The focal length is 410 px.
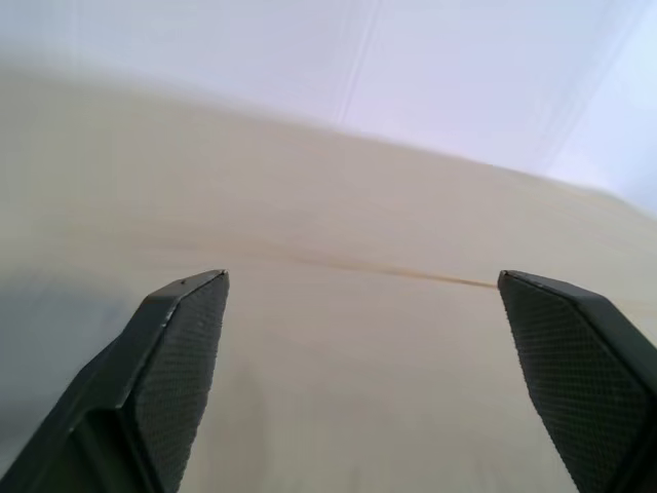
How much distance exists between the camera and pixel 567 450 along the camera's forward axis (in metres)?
0.076

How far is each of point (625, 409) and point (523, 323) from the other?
0.109 ft

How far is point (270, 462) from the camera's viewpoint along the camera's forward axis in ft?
0.492

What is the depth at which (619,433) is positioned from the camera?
0.205 ft

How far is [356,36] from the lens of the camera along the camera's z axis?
553mm

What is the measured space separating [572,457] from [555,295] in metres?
0.030

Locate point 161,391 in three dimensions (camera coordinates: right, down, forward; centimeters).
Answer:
(-2.8, 2.4, 6.6)

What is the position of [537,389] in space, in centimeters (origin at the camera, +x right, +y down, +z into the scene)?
(4.5, 3.1, 8.7)

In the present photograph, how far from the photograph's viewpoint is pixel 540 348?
0.085 m

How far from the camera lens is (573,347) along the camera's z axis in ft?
0.242

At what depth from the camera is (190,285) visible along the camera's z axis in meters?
0.085

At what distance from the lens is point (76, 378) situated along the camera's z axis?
0.062 meters

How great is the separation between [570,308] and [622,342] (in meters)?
0.011

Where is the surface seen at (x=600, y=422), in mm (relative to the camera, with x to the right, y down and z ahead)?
(45, 29, 67)

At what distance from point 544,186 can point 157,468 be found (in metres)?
0.920

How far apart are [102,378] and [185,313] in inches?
0.74

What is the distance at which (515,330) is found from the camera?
98 millimetres
